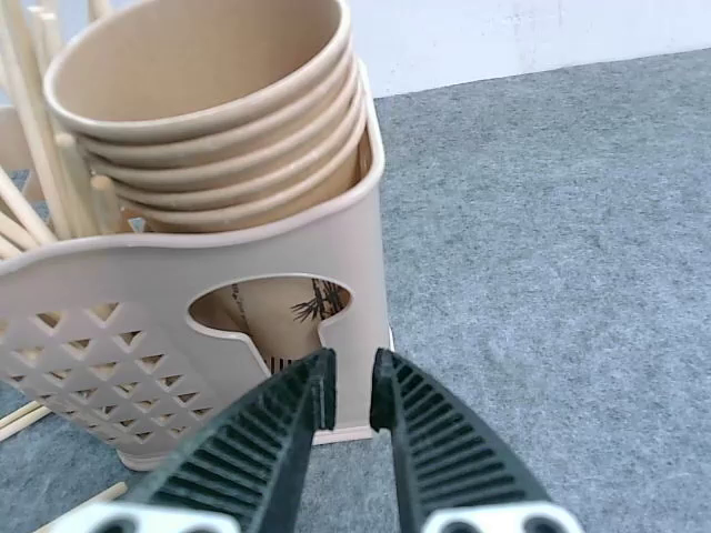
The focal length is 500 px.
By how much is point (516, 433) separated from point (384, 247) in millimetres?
147

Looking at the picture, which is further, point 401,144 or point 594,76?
point 594,76

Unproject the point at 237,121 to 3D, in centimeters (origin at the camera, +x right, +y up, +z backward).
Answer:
(-2.7, 3.0, -10.3)

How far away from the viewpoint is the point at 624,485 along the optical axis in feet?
0.715

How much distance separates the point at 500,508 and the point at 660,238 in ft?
0.964

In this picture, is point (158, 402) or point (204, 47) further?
point (158, 402)

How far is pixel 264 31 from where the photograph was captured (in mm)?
153

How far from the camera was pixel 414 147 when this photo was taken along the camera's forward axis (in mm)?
414

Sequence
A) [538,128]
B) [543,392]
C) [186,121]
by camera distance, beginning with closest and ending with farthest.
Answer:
[186,121], [543,392], [538,128]

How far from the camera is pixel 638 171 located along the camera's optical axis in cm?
36.6

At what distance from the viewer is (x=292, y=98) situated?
0.350ft

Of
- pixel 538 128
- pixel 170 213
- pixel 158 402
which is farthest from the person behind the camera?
pixel 538 128

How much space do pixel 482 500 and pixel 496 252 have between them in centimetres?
25.0

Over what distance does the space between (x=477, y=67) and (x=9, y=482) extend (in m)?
0.464

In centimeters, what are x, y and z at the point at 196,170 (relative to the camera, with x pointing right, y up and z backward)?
(-3.8, 2.1, -11.0)

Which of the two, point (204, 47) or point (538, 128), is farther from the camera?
point (538, 128)

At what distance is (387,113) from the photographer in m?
0.455

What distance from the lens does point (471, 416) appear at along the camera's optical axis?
0.106 metres

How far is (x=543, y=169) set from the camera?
378mm

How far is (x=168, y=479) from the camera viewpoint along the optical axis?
0.265 ft

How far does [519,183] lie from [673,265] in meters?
0.116

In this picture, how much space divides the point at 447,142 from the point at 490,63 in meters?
0.115

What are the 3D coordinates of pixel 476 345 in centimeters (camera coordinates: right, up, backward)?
(5.9, -4.3, -27.5)
